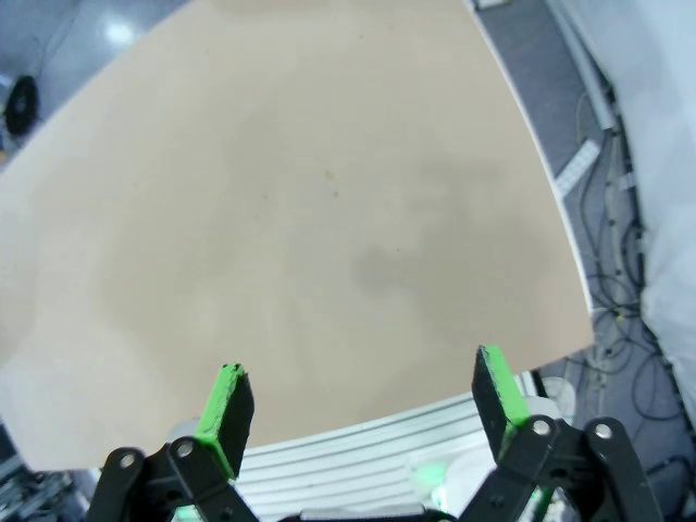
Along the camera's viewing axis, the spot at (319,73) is 16 in out.
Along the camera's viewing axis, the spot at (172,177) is 18 in out.
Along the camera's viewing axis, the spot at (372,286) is 17 in out.
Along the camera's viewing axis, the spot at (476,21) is 14 in out.
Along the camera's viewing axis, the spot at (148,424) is 21 in out.
